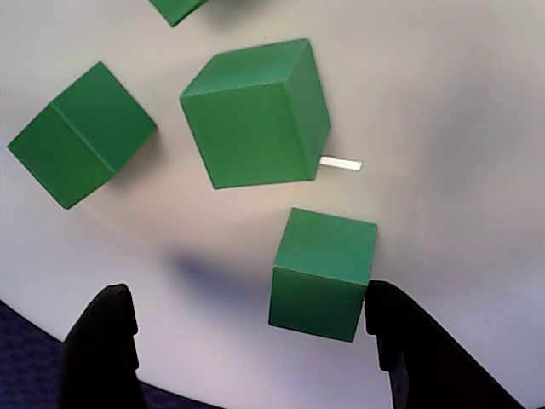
### Depth of the point at (256, 35) from the viewer?
(A) 10 centimetres
(B) 22 centimetres
(C) 2 centimetres
(D) 5 centimetres
A

### What depth does the camera see the point at (268, 130) at?
(A) 9 centimetres
(B) 4 centimetres
A

### How much distance separates the camera from the point at (345, 44)?
(A) 10 centimetres
(B) 4 centimetres
(C) 6 centimetres
(D) 16 centimetres
A

### Estimate the distance from the camera to the point at (387, 49).
(A) 10 centimetres
(B) 13 centimetres
A

### Straight-line distance, the point at (121, 111) to the point at (345, 44)?
(A) 16 centimetres
(B) 6 centimetres
(C) 3 centimetres
(D) 10 centimetres
B

